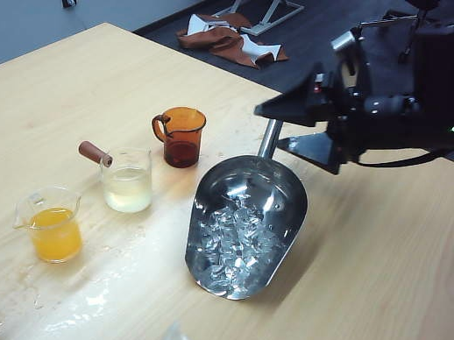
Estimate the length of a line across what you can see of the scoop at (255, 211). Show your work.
Actual span ≈ 12.3 cm
Endpoints: (198, 184), (298, 231)
Span in the image = √((298 - 198)² + (231 - 184)²) = 110 px
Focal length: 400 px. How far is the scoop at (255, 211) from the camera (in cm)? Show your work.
Distance from the camera = focal length × actual span / span in the image = 400 × 12.3 / 110 = 44.7 cm
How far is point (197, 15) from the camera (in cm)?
257.3
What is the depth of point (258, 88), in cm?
69.8
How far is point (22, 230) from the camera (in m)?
0.456
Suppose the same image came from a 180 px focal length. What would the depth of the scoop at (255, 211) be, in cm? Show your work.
Distance from the camera = focal length × actual span / span in the image = 180 × 12.3 / 110 = 20.1 cm
